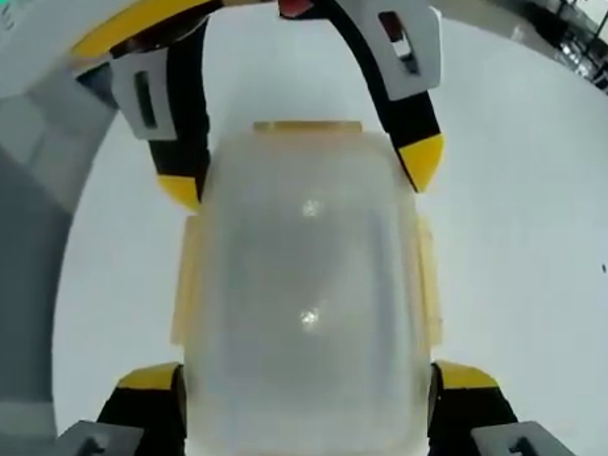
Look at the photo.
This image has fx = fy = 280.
Question: Could you estimate how far pixel <534, 331> is from the camera in millimeters?
Answer: 167 millimetres.

Question: How far back from the lens is pixel <125, 81> in millimeters?
Answer: 79 millimetres.

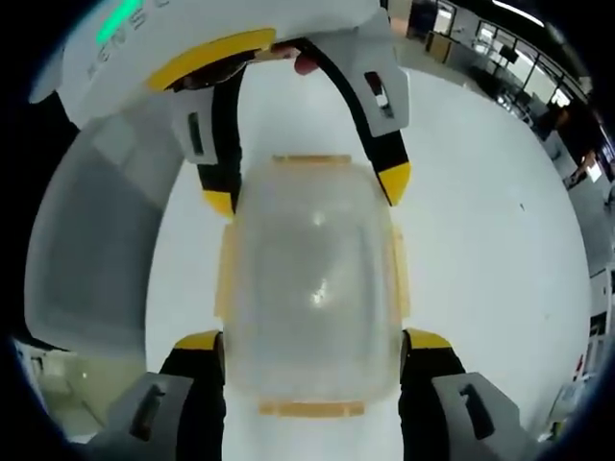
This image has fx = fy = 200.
Question: Could you estimate how far pixel <446, 225> is from the camera in millimeters?
Answer: 208 millimetres.

Question: How far back from the lens is pixel <305, 107> in millimeters?
Answer: 292 millimetres.

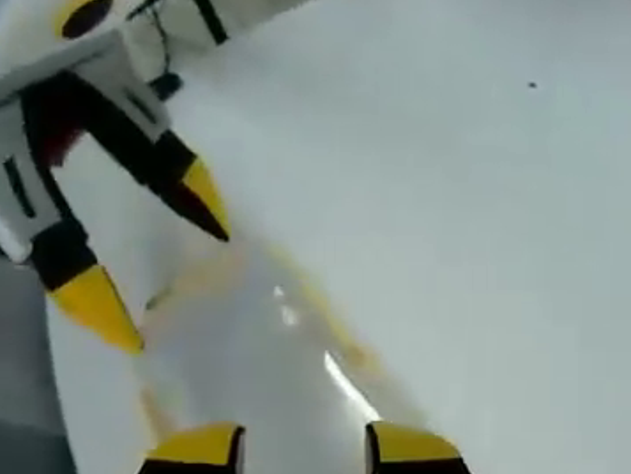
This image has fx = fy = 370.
Question: Could you estimate how far pixel <527, 135> is from the camera in millimeters?
Answer: 312 millimetres.

Question: How far back from the lens is pixel <488, 239> in millimeters?
Answer: 262 millimetres.

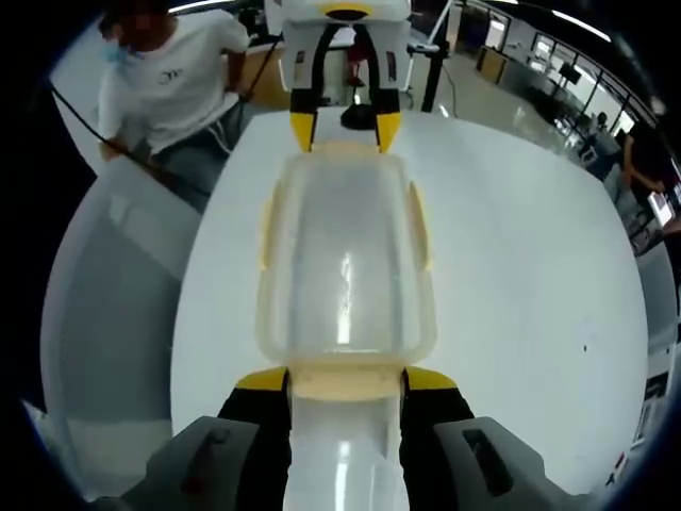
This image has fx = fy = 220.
Question: Could you estimate how far pixel <246, 305> is from the camera in millimeters?
Answer: 224 millimetres.

Question: How far back from the lens is pixel <431, 380> in millimeters?
Answer: 86 millimetres.

